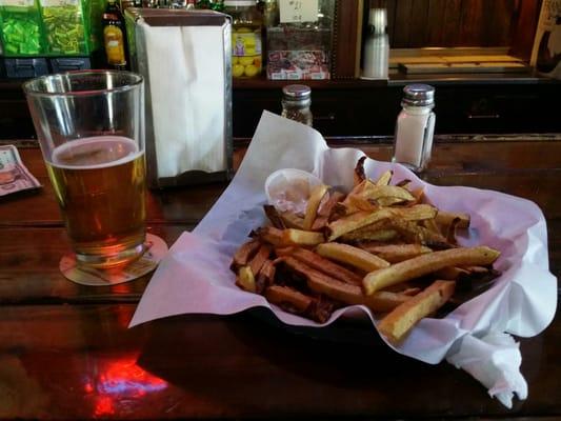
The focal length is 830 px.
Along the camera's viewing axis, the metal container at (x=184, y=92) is 0.79 metres out.
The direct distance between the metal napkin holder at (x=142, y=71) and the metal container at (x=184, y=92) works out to 0.04 metres.
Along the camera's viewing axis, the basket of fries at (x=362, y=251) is 0.62 metres out.
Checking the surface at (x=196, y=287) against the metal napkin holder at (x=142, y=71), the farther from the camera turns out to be the metal napkin holder at (x=142, y=71).
